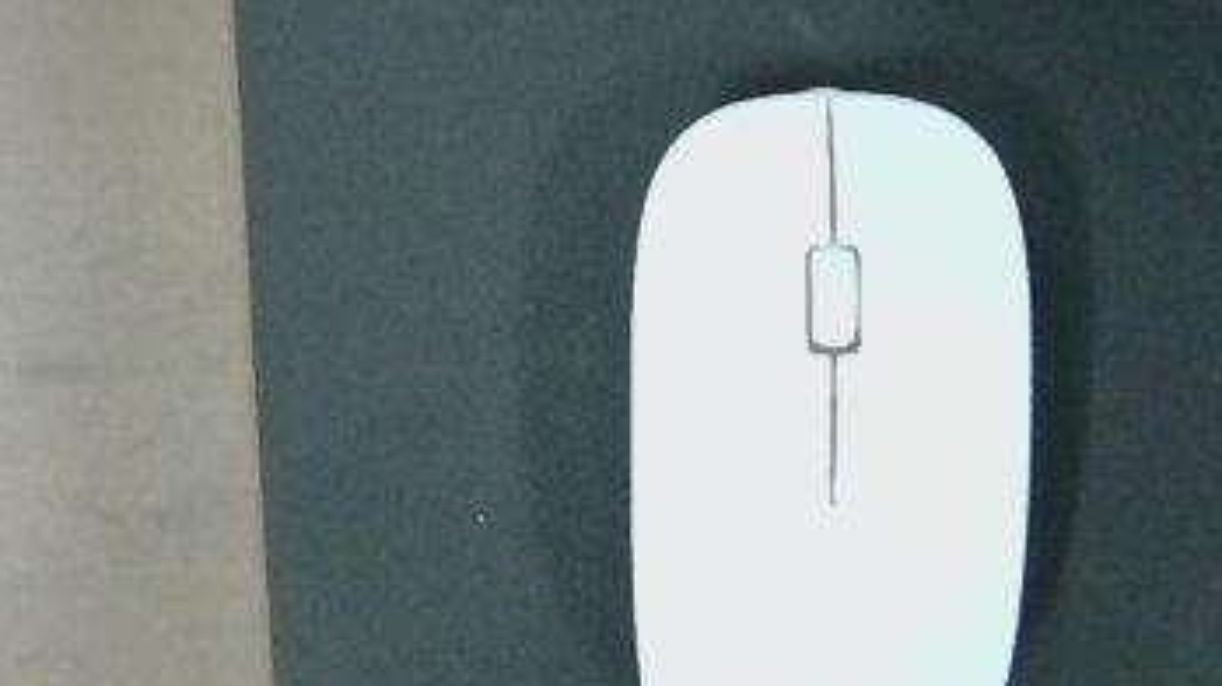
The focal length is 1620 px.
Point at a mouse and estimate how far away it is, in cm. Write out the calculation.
Pixel: (831, 260)
Opposite edges: (632, 434), (1031, 434)
Apparent size = 1031 - 632 = 399 px
Physical size ≈ 5.7 cm
Distance = focal length · physical size / apparent size = 1620 · 5.7 / 399 = 23.1 cm
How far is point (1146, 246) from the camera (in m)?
0.247
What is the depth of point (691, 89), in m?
0.242
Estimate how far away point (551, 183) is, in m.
0.246
